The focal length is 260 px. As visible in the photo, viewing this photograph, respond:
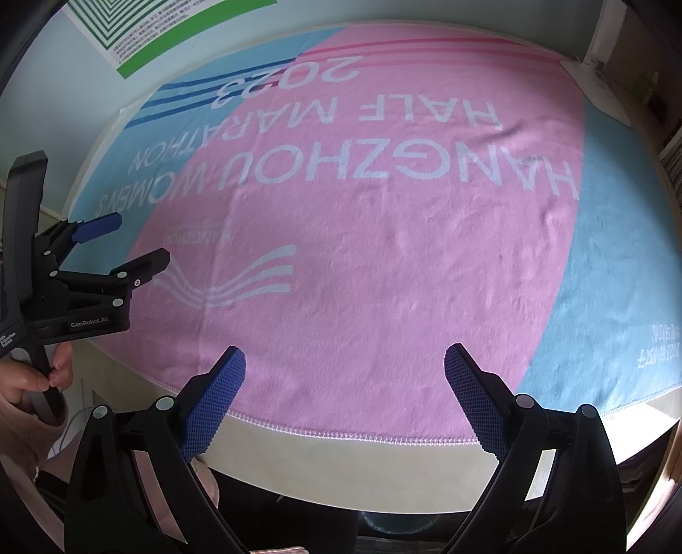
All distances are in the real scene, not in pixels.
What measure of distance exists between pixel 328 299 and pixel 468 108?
0.777 feet

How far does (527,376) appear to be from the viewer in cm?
14.2

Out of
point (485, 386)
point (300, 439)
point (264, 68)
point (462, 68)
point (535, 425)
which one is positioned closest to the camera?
point (535, 425)

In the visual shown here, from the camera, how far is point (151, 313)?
210 mm

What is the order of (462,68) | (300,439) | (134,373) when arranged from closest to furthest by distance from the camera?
(300,439) → (134,373) → (462,68)

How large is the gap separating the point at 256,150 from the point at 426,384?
0.259m

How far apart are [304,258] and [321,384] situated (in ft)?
0.301

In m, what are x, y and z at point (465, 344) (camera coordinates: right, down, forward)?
(0.081, 0.044, 0.157)

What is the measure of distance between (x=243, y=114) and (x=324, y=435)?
346mm

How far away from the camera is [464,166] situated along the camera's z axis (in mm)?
190

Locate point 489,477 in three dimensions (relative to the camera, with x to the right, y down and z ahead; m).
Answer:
(0.106, 0.147, 0.127)

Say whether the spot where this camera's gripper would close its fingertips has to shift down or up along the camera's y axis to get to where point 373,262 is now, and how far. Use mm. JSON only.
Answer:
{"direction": "up", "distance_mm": 47}

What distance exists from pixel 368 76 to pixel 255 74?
0.179 m

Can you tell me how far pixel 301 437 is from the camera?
160 millimetres

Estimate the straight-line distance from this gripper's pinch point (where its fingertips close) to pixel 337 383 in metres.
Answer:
0.051

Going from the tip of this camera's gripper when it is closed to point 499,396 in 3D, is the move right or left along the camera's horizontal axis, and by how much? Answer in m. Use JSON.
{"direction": "right", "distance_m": 0.050}

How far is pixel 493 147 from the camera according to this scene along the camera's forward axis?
18.9 centimetres

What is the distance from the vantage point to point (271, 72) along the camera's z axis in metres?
0.278

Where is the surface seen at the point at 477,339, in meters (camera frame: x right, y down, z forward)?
(0.089, 0.041, 0.157)

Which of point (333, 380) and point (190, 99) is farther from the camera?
point (190, 99)

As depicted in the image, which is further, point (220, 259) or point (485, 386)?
point (220, 259)

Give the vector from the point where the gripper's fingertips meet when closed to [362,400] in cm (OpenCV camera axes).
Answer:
(1.1, 4.5, 3.1)

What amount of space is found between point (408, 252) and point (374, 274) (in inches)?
1.16

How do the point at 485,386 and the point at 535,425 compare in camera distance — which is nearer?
the point at 535,425

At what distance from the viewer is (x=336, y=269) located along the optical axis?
0.187 m

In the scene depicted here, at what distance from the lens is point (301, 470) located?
15.3 centimetres

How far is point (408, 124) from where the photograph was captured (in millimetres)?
211
